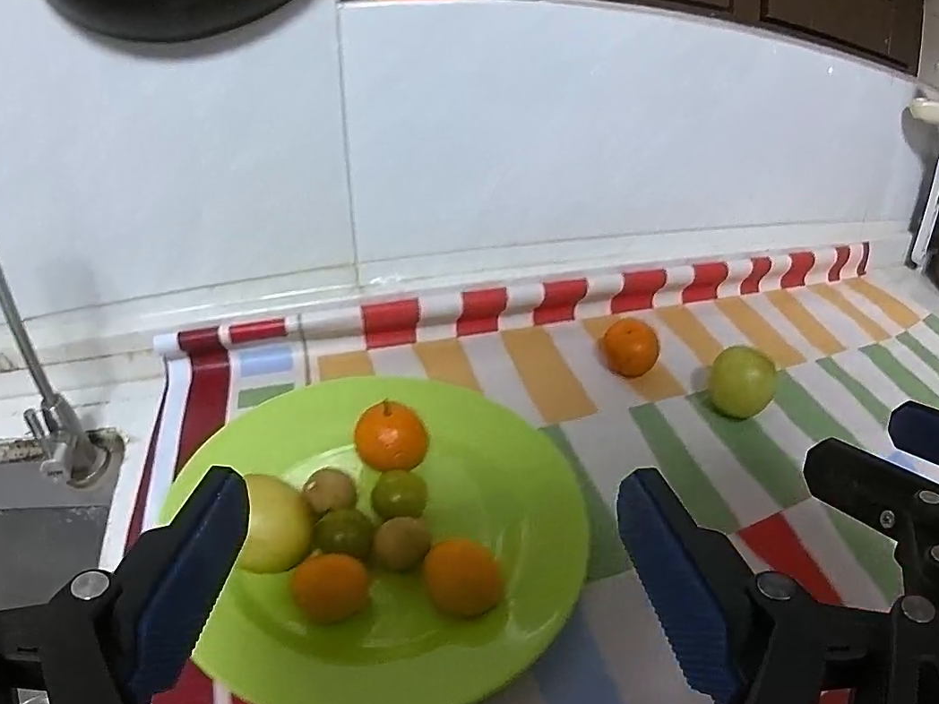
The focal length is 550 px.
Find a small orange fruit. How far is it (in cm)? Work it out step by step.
Location: (391, 440)
Edges: (354, 435), (427, 435)
Span in the image = 427 - 354 = 73 px
Real span ~ 4.0 cm
Depth = focal length * real span / span in the image = 550 * 4.0 / 73 = 30.1 cm
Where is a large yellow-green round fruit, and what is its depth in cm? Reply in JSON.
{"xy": [745, 375], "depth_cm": 31.6}
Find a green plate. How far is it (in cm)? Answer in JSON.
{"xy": [401, 662], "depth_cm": 20.4}
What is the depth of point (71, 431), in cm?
30.5
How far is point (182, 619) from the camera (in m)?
0.076
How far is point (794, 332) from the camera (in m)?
0.419
